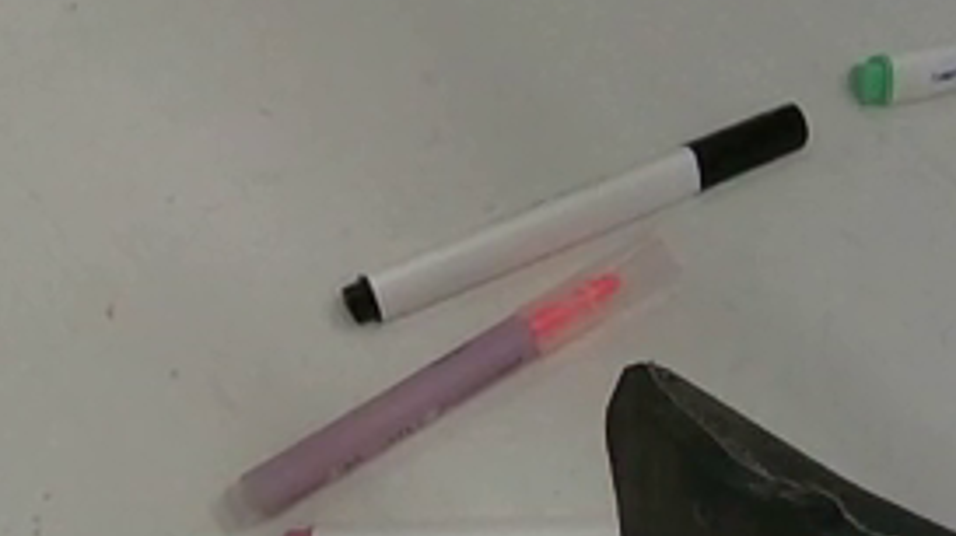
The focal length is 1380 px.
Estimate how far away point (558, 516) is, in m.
0.314
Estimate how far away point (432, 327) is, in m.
0.337
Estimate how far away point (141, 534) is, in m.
0.323
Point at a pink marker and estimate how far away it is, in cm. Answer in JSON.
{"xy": [635, 275], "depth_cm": 33.4}
